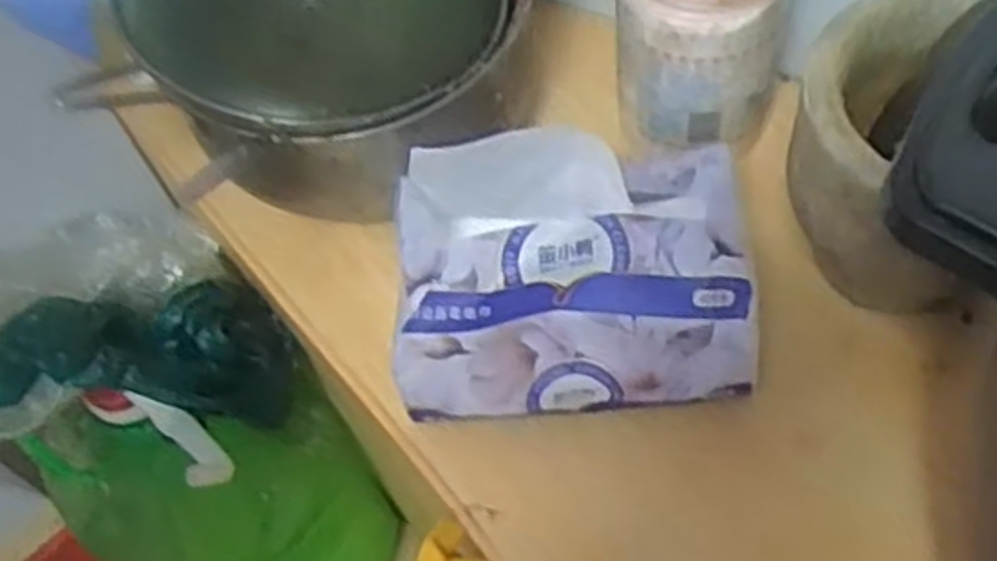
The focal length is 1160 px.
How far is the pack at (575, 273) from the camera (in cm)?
47.7
